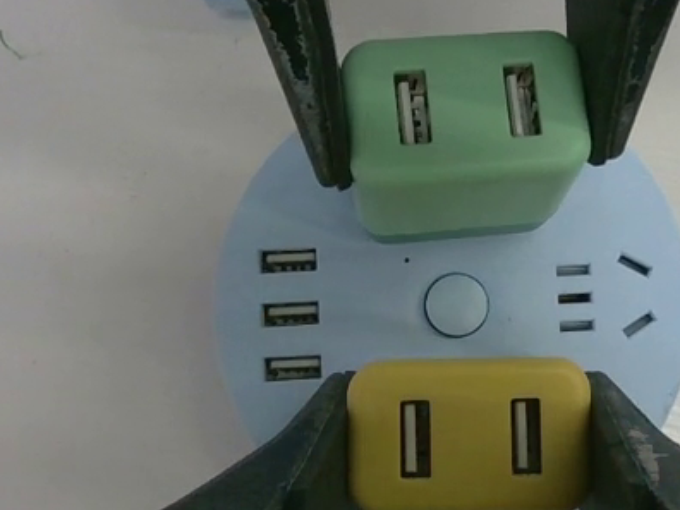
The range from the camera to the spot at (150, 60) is 25.1 centimeters.
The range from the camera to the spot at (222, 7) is 25.5 centimeters.
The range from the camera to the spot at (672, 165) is 21.1 centimeters.
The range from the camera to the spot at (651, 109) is 21.9 centimeters.
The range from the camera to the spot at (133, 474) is 20.2 centimeters.
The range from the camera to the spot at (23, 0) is 26.7 centimeters.
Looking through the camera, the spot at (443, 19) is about 24.1 centimeters away.
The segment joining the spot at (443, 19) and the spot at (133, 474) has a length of 16.3 centimeters.
